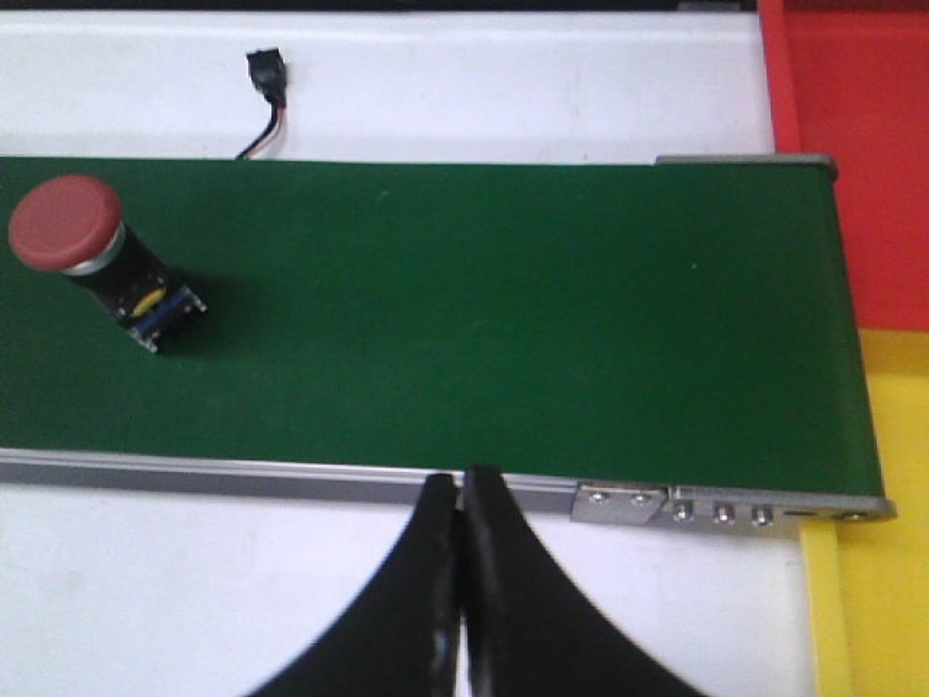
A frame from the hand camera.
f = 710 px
From the camera's view, is it false that the red cap at (66, 221) is to the right of the gripper?
Answer: Yes
Seen from the wrist camera, should the robot steer its gripper right or left to approach the red cap at (66, 221)?
Answer: Left
